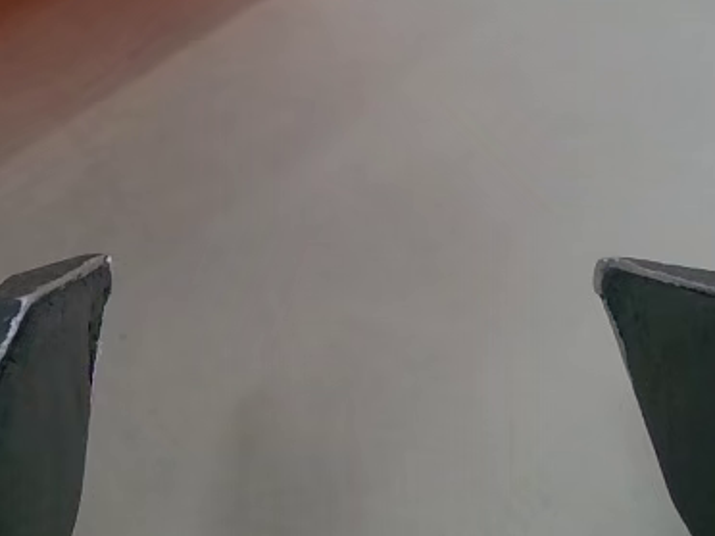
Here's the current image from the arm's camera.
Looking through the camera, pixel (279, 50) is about 17.3 cm away.
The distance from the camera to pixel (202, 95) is 16.6 cm.
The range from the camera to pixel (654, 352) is 9.3 cm.
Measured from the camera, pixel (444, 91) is 16.6 cm away.
